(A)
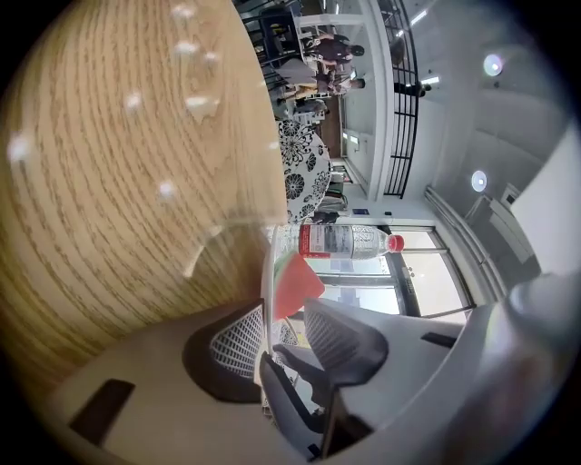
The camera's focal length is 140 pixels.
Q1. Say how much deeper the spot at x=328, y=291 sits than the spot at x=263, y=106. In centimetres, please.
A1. Roughly 231 centimeters.

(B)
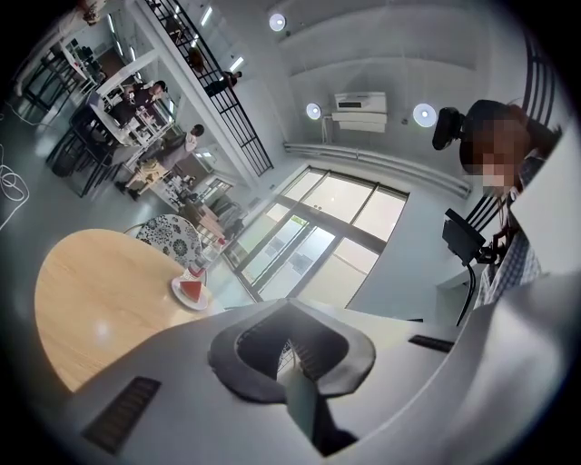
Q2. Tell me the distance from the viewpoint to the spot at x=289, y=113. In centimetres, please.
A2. Roughly 378 centimeters.

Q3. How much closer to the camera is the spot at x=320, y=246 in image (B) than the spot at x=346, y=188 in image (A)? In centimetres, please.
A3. 135 centimeters.

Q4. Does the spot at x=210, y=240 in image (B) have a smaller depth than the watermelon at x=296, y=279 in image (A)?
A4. No.

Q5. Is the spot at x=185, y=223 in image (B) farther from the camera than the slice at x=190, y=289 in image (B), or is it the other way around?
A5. The spot at x=185, y=223 in image (B).

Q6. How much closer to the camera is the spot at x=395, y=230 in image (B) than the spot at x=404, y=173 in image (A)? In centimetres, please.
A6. 87 centimeters.

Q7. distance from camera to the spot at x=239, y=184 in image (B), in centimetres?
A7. Roughly 491 centimeters.

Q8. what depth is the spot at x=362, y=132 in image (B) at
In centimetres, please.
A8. Roughly 312 centimeters.

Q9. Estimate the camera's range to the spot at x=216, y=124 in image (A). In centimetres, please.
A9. Roughly 7 centimeters.

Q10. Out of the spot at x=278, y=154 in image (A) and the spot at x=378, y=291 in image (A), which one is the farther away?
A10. The spot at x=378, y=291 in image (A).

